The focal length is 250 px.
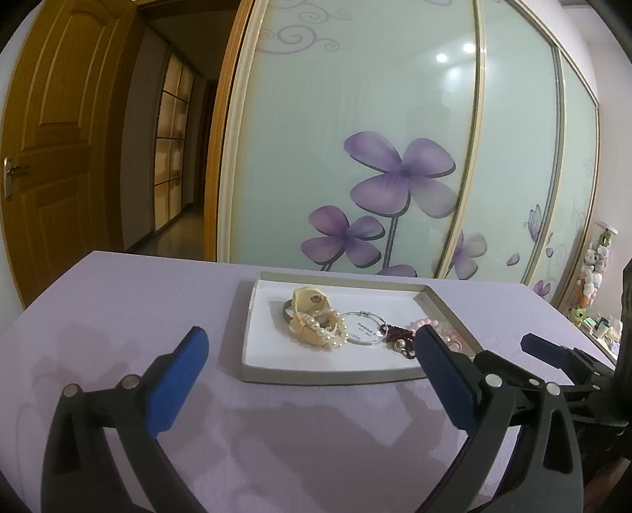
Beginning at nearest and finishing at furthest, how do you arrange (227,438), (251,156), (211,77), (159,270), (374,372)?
(227,438) < (374,372) < (159,270) < (251,156) < (211,77)

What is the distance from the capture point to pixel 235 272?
0.410 meters

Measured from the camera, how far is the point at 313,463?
0.145m

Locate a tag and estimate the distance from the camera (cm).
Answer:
(364, 328), 32.4 cm

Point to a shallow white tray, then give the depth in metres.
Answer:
(264,344), 0.265 metres

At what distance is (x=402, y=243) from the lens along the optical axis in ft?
2.801

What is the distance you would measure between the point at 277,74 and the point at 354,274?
1.944ft

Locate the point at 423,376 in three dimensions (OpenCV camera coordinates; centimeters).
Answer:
(12.3, 13.6, 24.1)

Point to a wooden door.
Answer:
[49, 149]

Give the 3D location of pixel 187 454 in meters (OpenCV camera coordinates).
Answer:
(-0.099, 0.152, 0.127)

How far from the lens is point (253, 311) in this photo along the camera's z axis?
317mm

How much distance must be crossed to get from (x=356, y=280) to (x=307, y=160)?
0.443 meters

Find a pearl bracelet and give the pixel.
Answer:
(319, 326)

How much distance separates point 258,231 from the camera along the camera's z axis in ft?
2.488

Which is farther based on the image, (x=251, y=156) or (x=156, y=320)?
(x=251, y=156)

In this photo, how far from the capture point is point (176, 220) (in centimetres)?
293.0

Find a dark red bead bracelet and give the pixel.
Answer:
(399, 335)

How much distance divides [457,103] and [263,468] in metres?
1.037

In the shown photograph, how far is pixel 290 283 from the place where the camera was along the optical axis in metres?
0.382

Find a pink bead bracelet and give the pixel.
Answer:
[451, 339]

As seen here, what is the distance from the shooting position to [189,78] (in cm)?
227.4

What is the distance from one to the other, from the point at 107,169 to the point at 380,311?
1728 millimetres

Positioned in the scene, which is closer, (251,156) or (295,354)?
(295,354)
